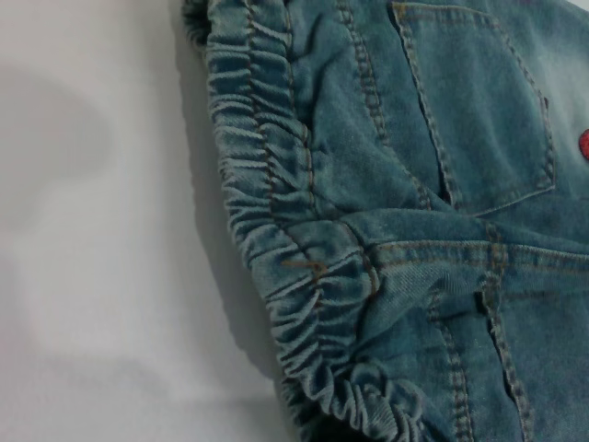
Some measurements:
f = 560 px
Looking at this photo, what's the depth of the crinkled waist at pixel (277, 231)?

about 0.230 metres

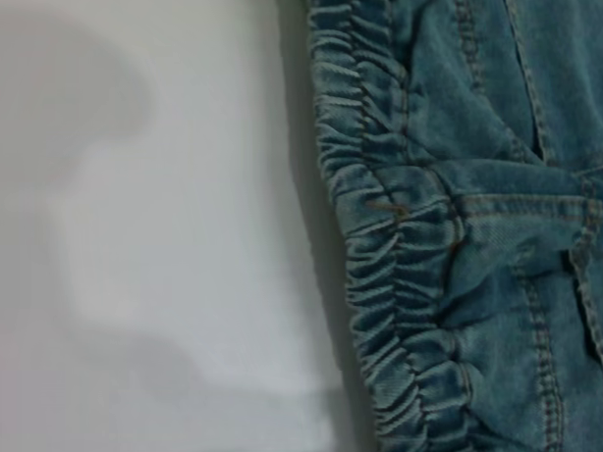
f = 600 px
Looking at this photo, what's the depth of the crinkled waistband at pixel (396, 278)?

about 0.240 metres

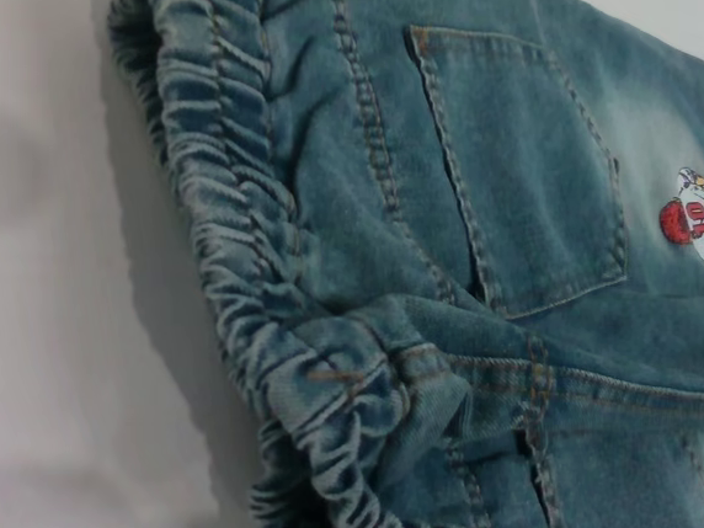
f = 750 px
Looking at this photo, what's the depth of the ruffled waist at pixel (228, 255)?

about 0.222 metres

